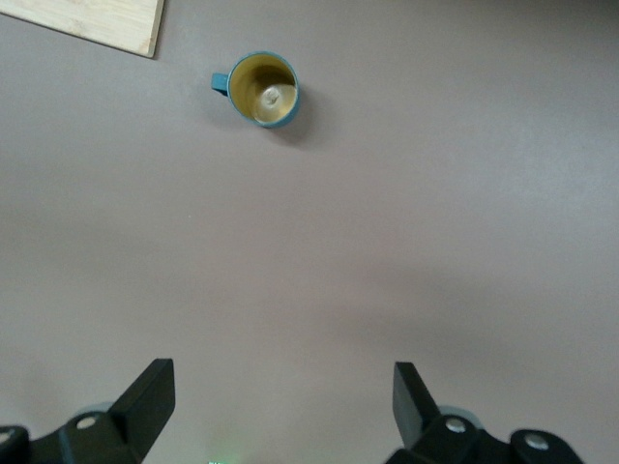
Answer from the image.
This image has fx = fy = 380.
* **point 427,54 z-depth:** 0.505 meters
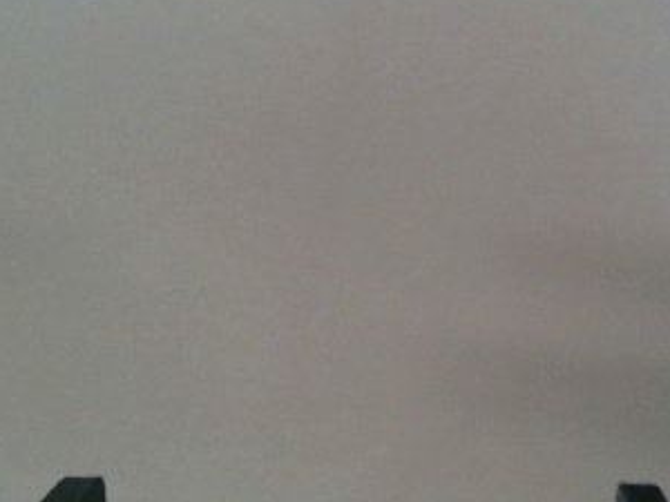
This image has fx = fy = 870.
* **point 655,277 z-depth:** 0.543 meters
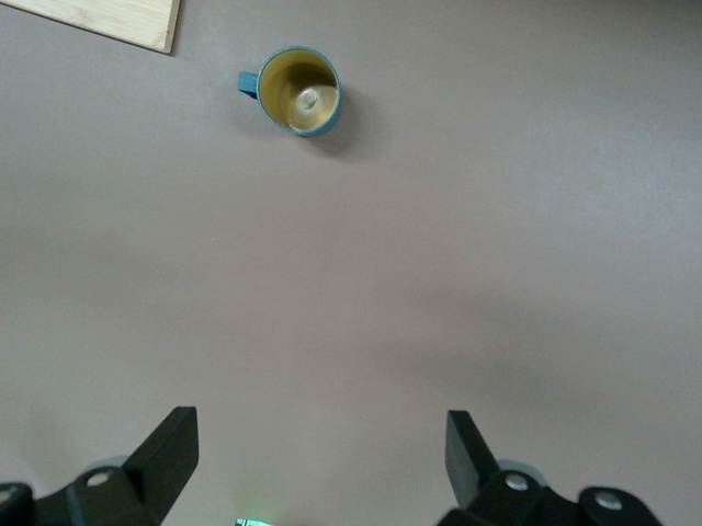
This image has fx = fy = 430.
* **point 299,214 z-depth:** 0.538 meters
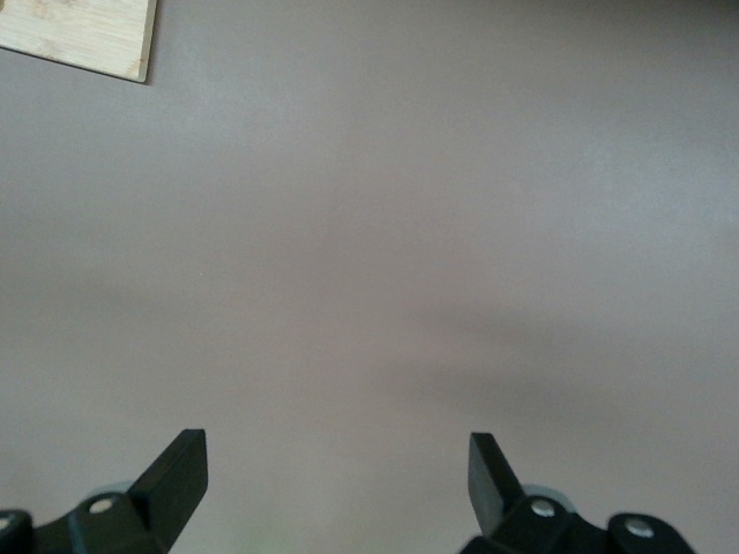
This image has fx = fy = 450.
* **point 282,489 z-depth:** 0.608 meters
